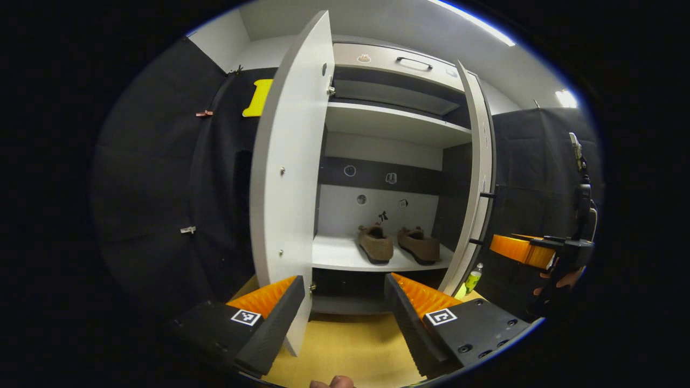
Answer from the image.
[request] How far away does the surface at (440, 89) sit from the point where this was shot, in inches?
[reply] approximately 15.7 in
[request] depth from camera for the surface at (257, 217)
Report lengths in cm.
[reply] approximately 12.2 cm
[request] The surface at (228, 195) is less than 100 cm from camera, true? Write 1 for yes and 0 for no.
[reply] 1
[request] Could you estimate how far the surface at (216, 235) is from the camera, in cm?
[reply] approximately 72.1 cm
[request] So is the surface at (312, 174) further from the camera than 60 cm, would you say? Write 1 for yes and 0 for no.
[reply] 0
